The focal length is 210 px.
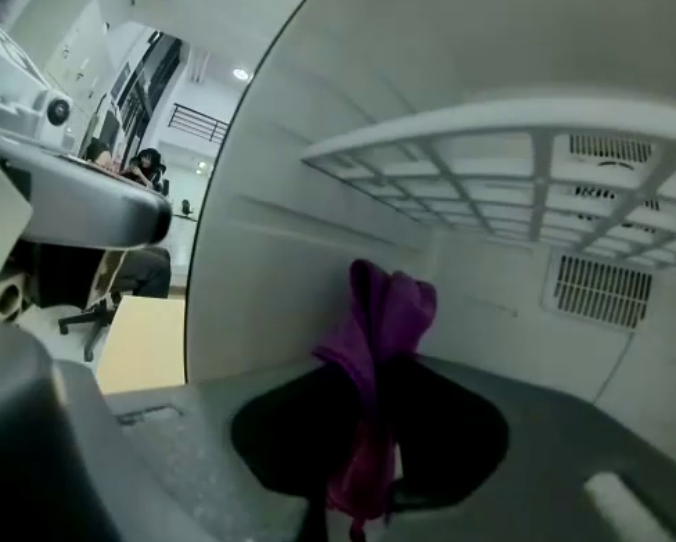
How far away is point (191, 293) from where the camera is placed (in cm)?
9.7

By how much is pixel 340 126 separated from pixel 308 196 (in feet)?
0.163

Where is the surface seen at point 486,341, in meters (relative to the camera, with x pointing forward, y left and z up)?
(0.165, -0.137, -0.072)

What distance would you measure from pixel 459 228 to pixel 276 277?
167 millimetres

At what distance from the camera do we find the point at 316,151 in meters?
0.098

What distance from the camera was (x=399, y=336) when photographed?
0.319 feet

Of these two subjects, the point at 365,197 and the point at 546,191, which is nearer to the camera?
the point at 546,191

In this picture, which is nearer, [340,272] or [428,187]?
[428,187]

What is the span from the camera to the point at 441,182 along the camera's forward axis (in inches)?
3.46

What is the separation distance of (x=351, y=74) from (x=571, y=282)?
23.8cm

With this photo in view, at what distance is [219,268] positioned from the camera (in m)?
0.101

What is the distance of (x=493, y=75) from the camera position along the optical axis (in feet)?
0.434

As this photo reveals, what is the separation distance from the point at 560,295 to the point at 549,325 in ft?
0.090

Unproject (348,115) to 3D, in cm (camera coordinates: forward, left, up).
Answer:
(11.4, -0.3, 9.9)

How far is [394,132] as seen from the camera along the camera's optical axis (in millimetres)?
62

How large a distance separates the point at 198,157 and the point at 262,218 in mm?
5194

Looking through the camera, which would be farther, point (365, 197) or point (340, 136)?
point (365, 197)

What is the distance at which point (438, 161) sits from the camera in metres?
0.068

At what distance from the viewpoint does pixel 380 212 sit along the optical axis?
155 mm

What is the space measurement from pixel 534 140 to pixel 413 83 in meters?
0.166

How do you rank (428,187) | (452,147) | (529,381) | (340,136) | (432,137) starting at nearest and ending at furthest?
(432,137) < (340,136) < (428,187) < (529,381) < (452,147)

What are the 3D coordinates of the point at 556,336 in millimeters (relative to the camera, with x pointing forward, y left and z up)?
(118, -180, -63)

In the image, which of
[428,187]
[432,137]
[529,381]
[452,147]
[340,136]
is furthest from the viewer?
[452,147]
